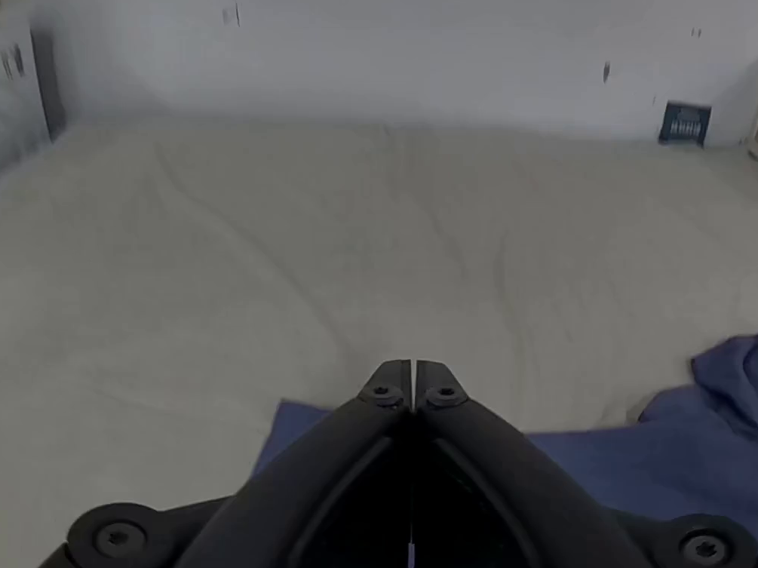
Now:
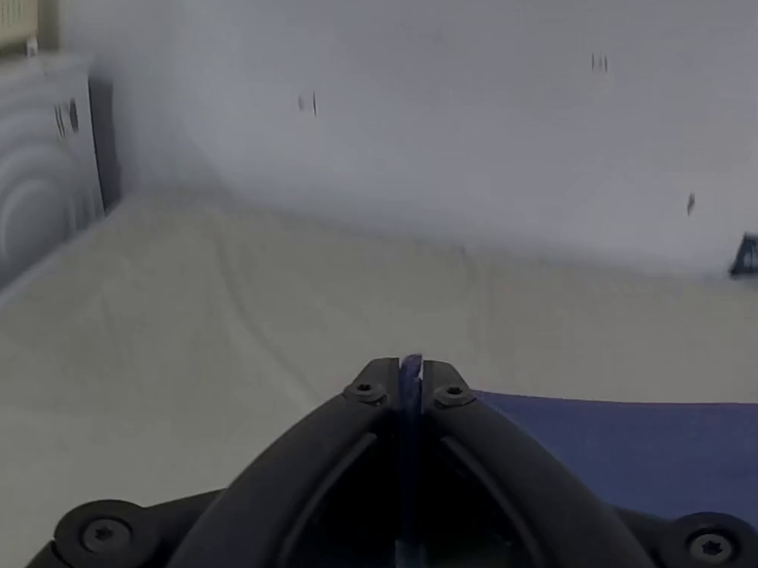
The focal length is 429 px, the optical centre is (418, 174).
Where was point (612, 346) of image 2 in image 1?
[535, 188]
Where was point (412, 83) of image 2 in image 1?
out of view
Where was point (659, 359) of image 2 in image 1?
[584, 197]
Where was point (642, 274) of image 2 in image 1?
[567, 140]
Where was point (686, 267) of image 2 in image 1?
[613, 136]
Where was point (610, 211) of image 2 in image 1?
[527, 83]
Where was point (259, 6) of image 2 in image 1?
out of view
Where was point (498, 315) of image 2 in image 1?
[420, 168]
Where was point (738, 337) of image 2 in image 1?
[667, 184]
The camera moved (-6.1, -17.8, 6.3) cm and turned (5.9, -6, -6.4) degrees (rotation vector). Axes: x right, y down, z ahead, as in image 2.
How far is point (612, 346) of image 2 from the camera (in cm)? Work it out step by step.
In image 1: (535, 188)
Lens distortion: too large to triangulate
Depth by eye ≈ 68.6 cm
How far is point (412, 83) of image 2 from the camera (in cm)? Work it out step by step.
In image 1: out of view, so can't triangulate
Depth by eye ≈ 93.2 cm
